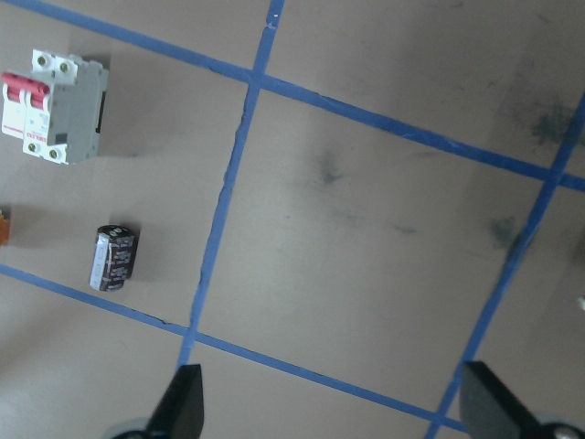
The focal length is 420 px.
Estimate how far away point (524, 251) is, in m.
0.34
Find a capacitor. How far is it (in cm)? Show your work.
Position in the image: (116, 241)
Opposite edges: (109, 290), (118, 226)
Apparent size = √((118 − 109)² + (290 − 226)²) = 65 px
Physical size ≈ 5.5 cm
Depth = focal length × physical size ÷ apparent size = 420 × 5.5 ÷ 65 = 35.5 cm
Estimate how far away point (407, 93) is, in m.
0.32
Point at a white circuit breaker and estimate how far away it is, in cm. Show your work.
Position in the image: (53, 102)
Opposite edges: (43, 158), (58, 54)
Apparent size = √((58 − 43)² + (158 − 54)²) = 105 px
Physical size ≈ 7.8 cm
Depth = focal length × physical size ÷ apparent size = 420 × 7.8 ÷ 105 = 31.2 cm
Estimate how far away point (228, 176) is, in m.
0.36
